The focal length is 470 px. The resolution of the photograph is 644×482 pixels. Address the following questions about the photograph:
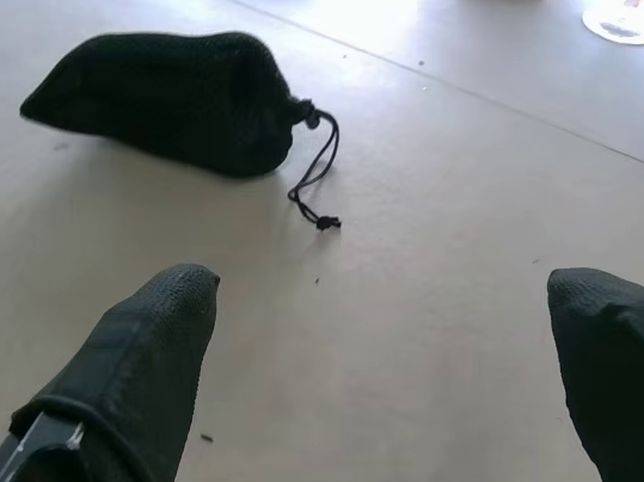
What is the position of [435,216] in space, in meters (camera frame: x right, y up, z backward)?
(0.058, 0.012, -0.244)

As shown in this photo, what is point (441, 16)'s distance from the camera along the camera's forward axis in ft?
1.377

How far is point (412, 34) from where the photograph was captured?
15.39 inches

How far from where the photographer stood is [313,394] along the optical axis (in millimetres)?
173

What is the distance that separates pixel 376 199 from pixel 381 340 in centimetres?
8.5

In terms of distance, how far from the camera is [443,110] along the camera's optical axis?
317mm

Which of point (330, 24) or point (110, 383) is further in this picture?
point (330, 24)

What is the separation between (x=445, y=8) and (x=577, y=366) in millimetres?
422

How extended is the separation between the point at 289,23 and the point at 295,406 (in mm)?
322

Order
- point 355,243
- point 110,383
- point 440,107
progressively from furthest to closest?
point 440,107 → point 355,243 → point 110,383

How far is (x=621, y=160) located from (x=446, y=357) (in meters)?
0.202

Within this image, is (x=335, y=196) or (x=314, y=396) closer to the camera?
(x=314, y=396)

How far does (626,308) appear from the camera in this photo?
70mm

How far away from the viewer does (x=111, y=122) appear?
25.8 cm

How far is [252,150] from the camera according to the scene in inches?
9.80

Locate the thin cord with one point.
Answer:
[313,177]

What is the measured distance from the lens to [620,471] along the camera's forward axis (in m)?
0.070

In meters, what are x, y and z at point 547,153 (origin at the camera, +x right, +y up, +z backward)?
(0.139, 0.054, -0.293)
